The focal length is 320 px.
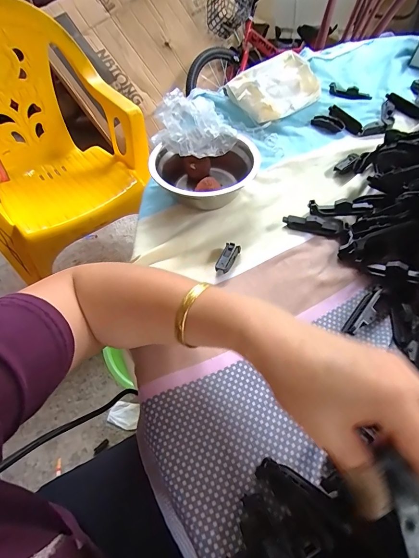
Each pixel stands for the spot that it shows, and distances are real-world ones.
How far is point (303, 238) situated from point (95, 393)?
957 millimetres

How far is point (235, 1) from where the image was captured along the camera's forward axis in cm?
173.1

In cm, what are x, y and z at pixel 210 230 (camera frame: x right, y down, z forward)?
(0.1, -5.9, 39.1)

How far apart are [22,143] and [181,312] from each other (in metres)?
1.271

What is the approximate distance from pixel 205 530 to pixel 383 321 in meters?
0.245

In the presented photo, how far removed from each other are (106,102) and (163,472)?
1.169 metres

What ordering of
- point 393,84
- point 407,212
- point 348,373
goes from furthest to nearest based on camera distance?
point 393,84 → point 407,212 → point 348,373

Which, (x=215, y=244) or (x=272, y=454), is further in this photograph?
(x=215, y=244)

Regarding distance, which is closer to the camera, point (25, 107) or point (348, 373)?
point (348, 373)

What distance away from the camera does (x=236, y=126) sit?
0.512 metres

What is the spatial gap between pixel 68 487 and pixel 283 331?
18.97 inches

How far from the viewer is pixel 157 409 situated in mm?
276

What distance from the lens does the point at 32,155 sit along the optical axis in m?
1.211

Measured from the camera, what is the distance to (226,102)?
21.01 inches

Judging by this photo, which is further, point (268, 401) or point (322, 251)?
point (322, 251)

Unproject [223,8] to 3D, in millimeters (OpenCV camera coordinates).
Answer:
(77, -1477, 1745)

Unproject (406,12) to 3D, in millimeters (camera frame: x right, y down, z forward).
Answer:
(1222, -1651, 1979)

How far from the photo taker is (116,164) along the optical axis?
1148mm

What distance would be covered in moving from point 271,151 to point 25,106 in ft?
3.595

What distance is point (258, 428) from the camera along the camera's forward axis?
0.876ft

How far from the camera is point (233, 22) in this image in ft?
5.838

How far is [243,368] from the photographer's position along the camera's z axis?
0.294 meters

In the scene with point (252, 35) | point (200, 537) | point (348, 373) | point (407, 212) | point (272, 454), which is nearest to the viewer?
point (348, 373)
